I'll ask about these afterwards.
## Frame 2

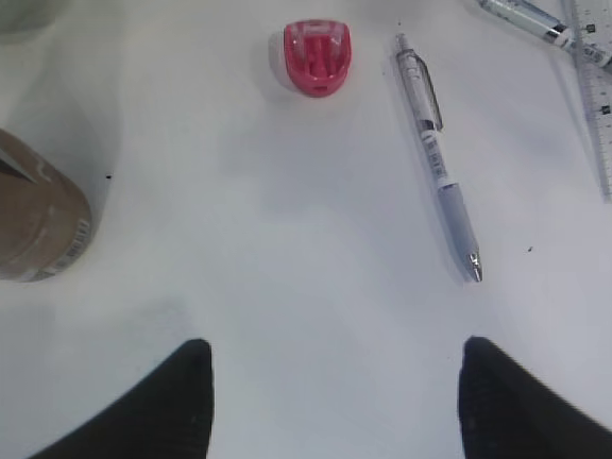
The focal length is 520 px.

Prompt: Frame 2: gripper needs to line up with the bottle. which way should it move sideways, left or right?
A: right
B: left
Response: B: left

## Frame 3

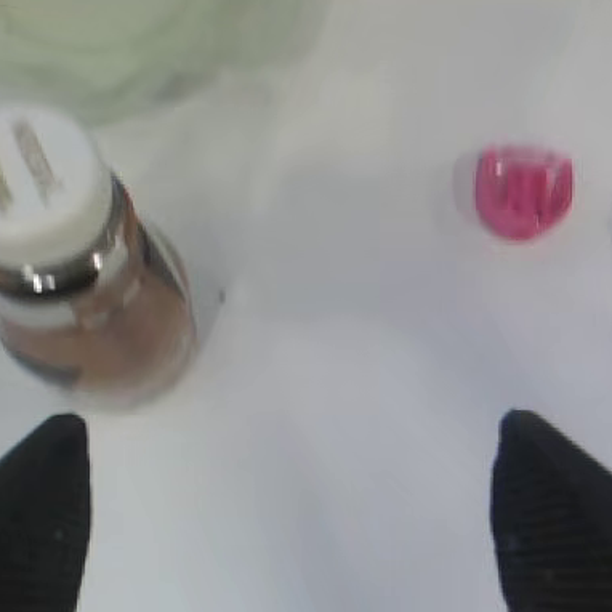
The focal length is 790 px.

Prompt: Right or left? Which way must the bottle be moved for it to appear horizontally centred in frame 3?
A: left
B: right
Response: B: right

